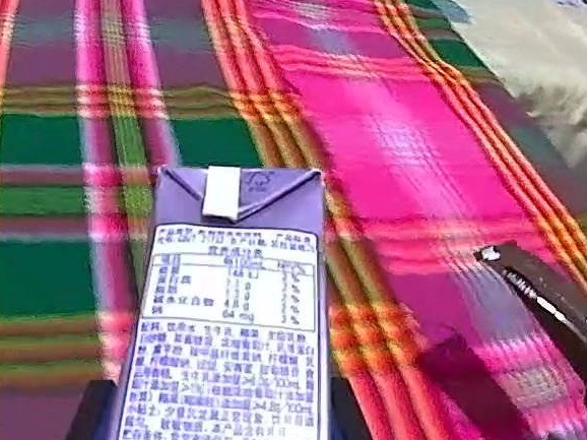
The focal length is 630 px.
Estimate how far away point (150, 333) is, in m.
0.106
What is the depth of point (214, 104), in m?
0.291
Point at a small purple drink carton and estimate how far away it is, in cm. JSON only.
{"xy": [221, 435], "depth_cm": 9.5}
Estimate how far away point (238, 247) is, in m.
0.117
